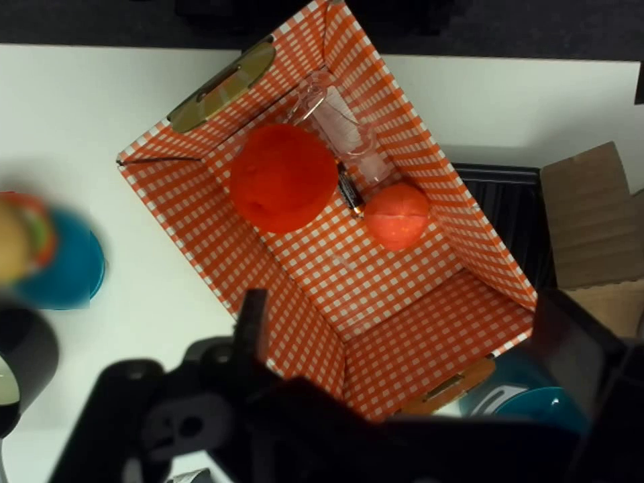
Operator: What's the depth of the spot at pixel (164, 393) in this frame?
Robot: 10.6 cm
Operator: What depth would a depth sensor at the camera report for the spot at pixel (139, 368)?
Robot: 10.6 cm
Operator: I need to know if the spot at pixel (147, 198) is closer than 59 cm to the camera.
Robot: yes
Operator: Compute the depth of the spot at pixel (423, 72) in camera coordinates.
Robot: 43.5 cm
